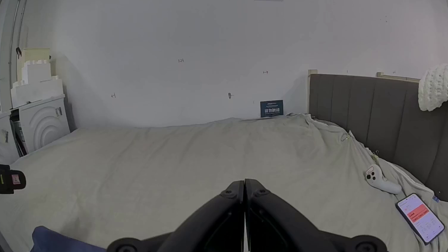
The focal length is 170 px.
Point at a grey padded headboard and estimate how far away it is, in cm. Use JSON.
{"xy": [396, 121], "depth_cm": 42.1}
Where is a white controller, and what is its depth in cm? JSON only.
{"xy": [375, 178], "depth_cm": 37.6}
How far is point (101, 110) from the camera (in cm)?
110.6
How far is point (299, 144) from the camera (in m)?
0.711
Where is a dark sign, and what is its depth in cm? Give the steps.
Pixel: (272, 107)
Opposite edges: (260, 109), (283, 107)
Apparent span = sqrt((283 - 260)^2 + (109 - 107)^2) = 23 px
Actual span ≈ 17.5 cm
Depth = focal length * actual span / apparent span = 170 * 17.5 / 23 = 129.3 cm
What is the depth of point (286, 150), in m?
0.669
